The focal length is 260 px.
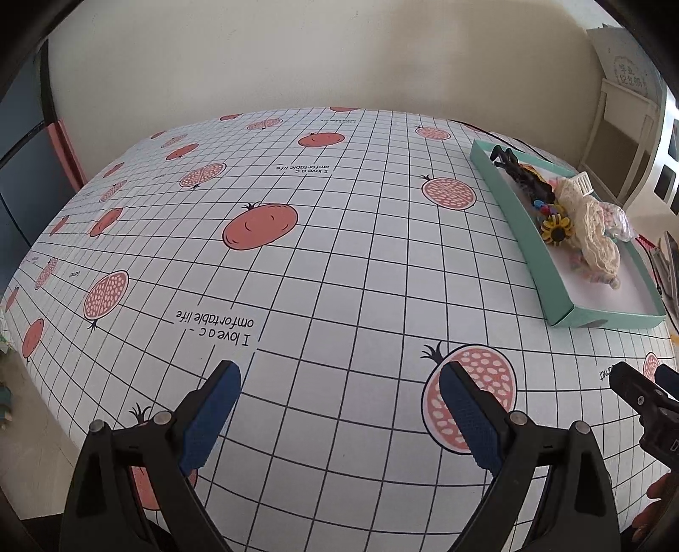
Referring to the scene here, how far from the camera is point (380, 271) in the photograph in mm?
188

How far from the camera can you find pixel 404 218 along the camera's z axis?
22.4cm

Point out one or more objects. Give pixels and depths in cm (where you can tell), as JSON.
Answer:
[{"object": "cream lace scrunchie", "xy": [594, 229]}, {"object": "pomegranate-print tablecloth", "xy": [297, 263], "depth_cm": 19.5}, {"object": "shallow teal tray", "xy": [516, 221], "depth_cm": 20.6}, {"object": "sunflower clip", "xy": [557, 229], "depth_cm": 18.3}]

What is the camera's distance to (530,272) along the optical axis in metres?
0.18

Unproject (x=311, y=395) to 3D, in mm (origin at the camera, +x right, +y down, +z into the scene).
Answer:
(-15, 56, 136)

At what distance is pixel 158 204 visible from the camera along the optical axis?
270 millimetres

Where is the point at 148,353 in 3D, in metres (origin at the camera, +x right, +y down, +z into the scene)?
(-0.138, 0.044, 0.149)

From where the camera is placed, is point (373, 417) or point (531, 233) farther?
point (531, 233)

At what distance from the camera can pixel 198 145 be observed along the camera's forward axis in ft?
1.30

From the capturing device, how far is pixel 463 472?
0.10m

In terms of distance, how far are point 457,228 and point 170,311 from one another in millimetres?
253

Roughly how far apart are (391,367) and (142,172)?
54.4 centimetres

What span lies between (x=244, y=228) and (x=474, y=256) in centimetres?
20.4

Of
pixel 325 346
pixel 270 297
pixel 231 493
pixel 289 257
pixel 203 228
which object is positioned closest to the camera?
pixel 231 493

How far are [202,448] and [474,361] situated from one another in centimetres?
15.1

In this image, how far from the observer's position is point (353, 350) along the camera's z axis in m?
0.15

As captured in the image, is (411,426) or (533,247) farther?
(533,247)

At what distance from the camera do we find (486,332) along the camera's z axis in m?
0.15
